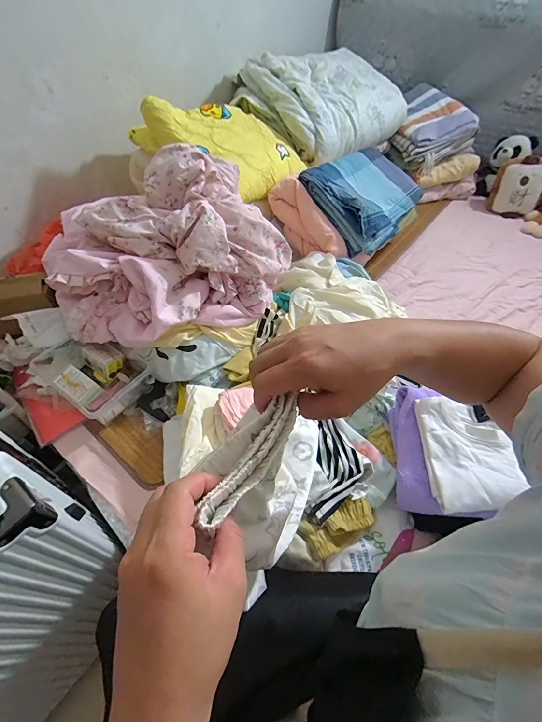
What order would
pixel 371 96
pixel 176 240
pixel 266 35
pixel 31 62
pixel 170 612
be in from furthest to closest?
pixel 266 35, pixel 371 96, pixel 31 62, pixel 176 240, pixel 170 612

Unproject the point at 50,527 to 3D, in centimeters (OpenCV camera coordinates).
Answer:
(-28.3, 21.5, 41.2)

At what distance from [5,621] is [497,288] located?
139.6 centimetres

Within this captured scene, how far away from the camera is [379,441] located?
0.683 m

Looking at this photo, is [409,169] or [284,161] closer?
[284,161]

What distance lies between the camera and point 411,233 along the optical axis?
3.967 ft

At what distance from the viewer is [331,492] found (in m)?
0.536

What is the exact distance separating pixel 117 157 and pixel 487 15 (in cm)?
150.2

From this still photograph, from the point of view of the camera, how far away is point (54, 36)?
801mm

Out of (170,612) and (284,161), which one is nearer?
(170,612)

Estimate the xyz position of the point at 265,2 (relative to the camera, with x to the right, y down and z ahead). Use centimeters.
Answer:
(-2.3, -151.7, 135.0)

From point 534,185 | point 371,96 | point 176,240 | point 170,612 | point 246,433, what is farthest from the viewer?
point 534,185

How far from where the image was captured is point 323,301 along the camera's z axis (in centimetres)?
77.3

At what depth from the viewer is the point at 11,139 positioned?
821 millimetres

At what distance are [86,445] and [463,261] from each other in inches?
49.95

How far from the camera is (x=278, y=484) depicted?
497 mm

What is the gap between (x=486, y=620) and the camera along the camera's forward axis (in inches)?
8.30

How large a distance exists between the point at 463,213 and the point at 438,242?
28.6 cm

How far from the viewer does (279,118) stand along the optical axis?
3.269ft

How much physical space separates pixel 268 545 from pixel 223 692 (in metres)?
0.213

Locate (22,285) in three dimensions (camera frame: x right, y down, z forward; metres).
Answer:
(-0.585, -0.178, 0.754)

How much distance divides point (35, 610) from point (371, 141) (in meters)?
1.512

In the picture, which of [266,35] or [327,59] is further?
[266,35]
